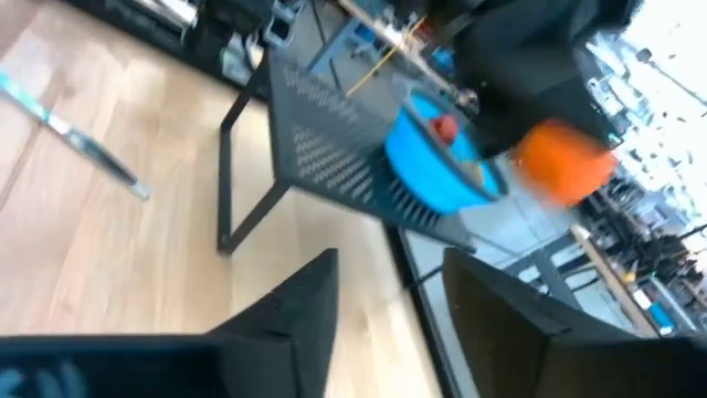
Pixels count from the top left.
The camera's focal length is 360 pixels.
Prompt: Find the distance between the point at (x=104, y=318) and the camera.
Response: The camera is separated from the point at (x=104, y=318) by 27.3 centimetres.

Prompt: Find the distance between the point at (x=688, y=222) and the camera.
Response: The camera is separated from the point at (x=688, y=222) by 354.5 centimetres.

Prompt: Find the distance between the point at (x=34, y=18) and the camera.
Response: The camera is separated from the point at (x=34, y=18) by 39.0 centimetres.

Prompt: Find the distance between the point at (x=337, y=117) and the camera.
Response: The camera is separated from the point at (x=337, y=117) by 44.2 centimetres.

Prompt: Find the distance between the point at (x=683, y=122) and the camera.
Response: The camera is separated from the point at (x=683, y=122) by 368.8 centimetres.

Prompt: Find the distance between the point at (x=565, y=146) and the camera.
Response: The camera is separated from the point at (x=565, y=146) by 16.0 centimetres.

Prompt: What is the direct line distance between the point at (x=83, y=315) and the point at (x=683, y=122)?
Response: The segment joining the point at (x=83, y=315) and the point at (x=683, y=122) has a length of 507.4 centimetres.

